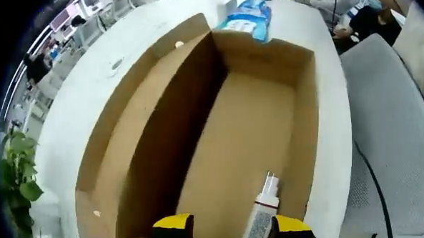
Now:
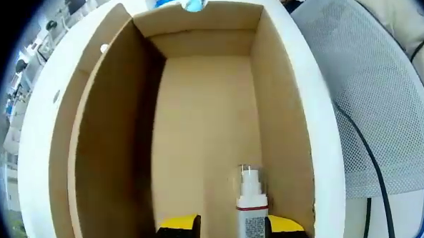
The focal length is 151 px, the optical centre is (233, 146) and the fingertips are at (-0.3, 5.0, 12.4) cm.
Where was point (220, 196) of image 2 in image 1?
[242, 191]
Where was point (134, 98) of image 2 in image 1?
[197, 96]
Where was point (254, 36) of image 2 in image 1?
[301, 74]
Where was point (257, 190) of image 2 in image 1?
[274, 193]
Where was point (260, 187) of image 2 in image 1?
[276, 191]
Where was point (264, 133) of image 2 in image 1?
[291, 152]
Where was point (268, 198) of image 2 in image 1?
[279, 201]
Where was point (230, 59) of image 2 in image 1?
[279, 87]
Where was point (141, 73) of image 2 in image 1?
[206, 78]
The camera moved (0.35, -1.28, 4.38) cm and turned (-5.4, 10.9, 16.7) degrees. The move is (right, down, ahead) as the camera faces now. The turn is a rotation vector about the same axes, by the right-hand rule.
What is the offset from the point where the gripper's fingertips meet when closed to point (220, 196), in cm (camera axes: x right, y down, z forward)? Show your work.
Match in image 1: (242, 191)
Lens distortion: too large to triangulate
Depth ≈ 14.9 cm
Right of the camera ≈ -1.3 cm
Down from the camera ≈ 5.2 cm
From the fingertips = (right, down, depth) - fingertips = (-1.3, 5.2, 14.9) - (-0.3, 5.0, 12.4) = (-1.0, 0.2, 2.5) cm
Would closing now pinch that exact spot? no
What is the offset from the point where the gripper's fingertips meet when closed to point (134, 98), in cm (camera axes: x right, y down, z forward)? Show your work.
Match in image 1: (197, 96)
Lens distortion: too large to triangulate
Depth ≈ 13.8 cm
Right of the camera ≈ -11.1 cm
Down from the camera ≈ -5.4 cm
From the fingertips = (right, down, depth) - fingertips = (-11.1, -5.4, 13.8) - (-0.3, 5.0, 12.4) = (-10.8, -10.4, 1.4) cm
Would closing now pinch that exact spot? no
